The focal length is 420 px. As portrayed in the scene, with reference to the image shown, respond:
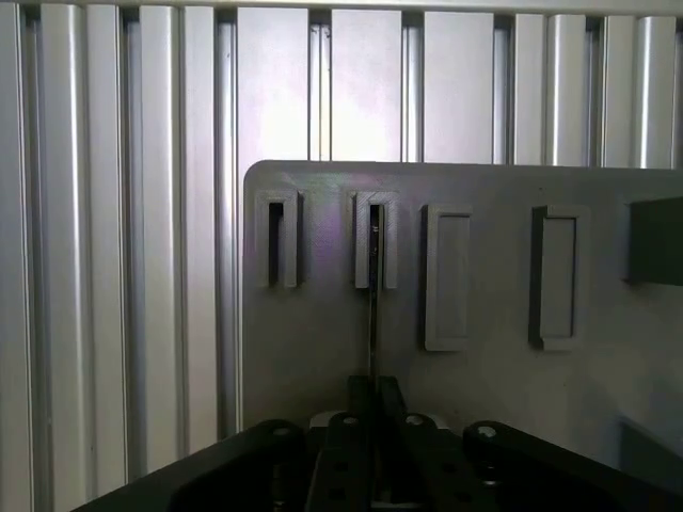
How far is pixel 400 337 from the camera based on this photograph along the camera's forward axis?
0.568 ft

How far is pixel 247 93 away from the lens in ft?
0.581

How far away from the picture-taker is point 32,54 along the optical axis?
0.578ft

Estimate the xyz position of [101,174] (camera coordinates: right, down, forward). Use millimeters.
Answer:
(-101, -37, 176)

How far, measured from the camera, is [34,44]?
17.7cm

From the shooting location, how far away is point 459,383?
0.175 m

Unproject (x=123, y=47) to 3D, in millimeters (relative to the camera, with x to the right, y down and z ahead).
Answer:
(-93, -91, 178)

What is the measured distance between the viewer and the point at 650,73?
18.3cm

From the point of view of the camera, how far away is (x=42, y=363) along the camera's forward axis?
17.8 cm

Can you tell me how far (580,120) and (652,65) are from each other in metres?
0.040

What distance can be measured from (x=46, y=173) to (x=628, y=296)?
0.251m

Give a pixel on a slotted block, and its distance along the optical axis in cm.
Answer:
(374,197), 15.3 cm

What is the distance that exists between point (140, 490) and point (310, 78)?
16.1cm

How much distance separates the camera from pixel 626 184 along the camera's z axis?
0.176 metres

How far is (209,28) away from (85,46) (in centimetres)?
5.3
